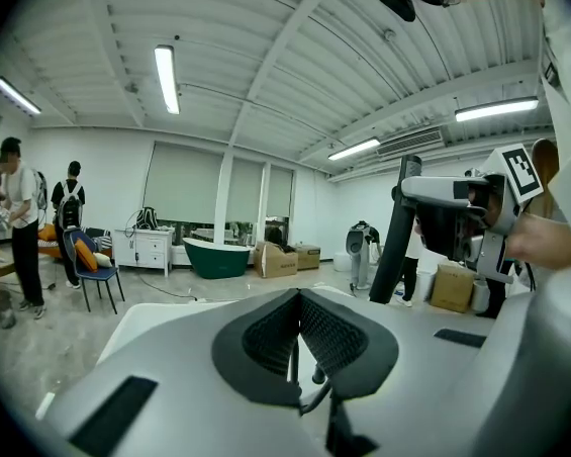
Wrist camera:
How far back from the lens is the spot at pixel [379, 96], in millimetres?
about 1362 millimetres
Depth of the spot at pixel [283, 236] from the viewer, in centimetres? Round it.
about 398 centimetres
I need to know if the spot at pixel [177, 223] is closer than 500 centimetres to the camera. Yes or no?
yes
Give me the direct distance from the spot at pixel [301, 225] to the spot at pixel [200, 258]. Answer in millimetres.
about 2489 millimetres
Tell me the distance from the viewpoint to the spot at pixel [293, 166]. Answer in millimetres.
about 3773 millimetres
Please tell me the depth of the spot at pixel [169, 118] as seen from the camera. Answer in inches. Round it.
about 81 inches
